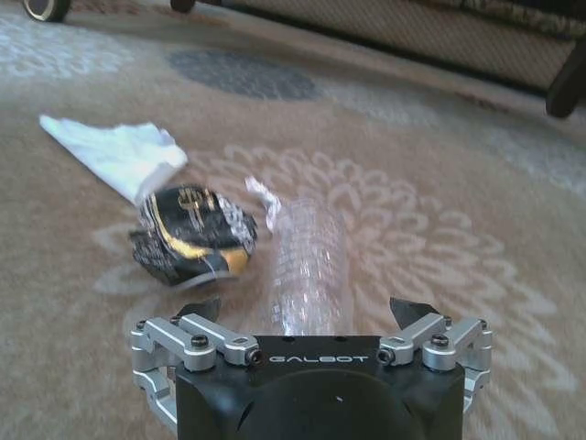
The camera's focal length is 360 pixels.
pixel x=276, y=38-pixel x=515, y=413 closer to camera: pixel x=515, y=413
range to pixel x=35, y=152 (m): 0.383
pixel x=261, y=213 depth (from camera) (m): 0.386
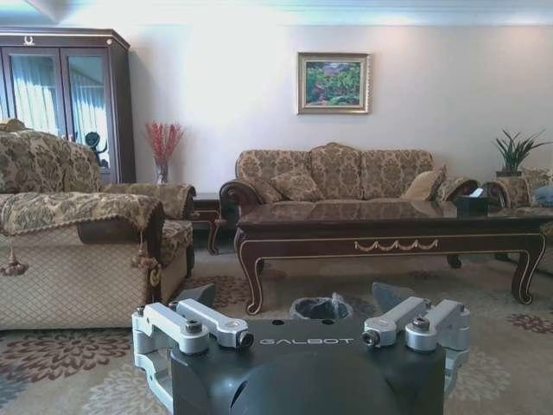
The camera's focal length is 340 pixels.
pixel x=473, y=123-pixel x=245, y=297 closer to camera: pixel x=245, y=297
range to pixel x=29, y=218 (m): 1.349
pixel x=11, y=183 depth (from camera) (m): 1.488
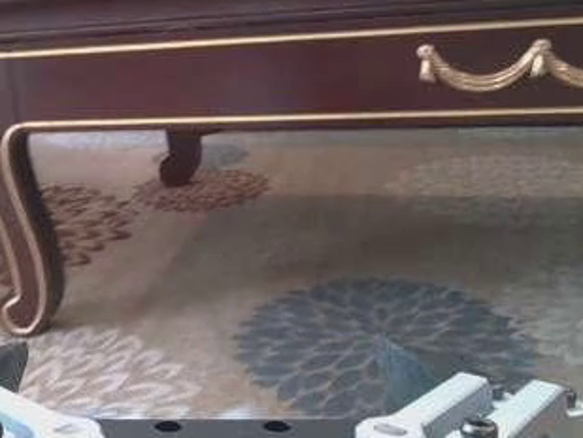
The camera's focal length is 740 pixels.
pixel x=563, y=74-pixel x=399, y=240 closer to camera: pixel x=563, y=74
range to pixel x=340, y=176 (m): 1.671
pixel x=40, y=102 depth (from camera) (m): 0.895
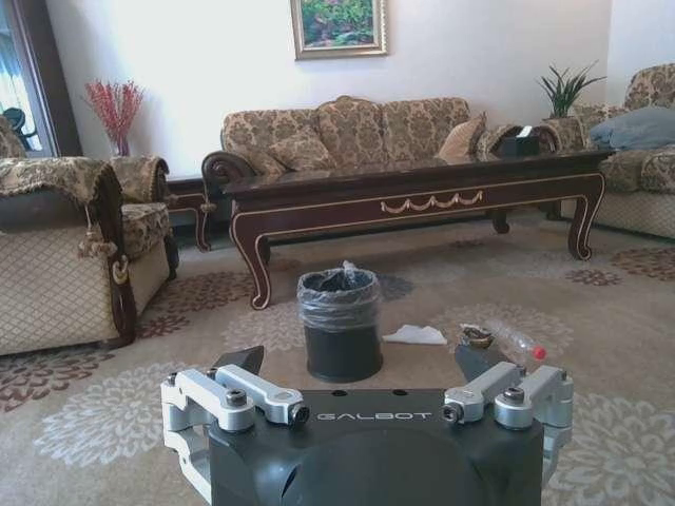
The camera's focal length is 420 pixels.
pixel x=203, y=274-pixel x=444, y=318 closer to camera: pixel x=444, y=318
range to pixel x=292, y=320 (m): 1.582
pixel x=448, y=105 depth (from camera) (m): 3.444
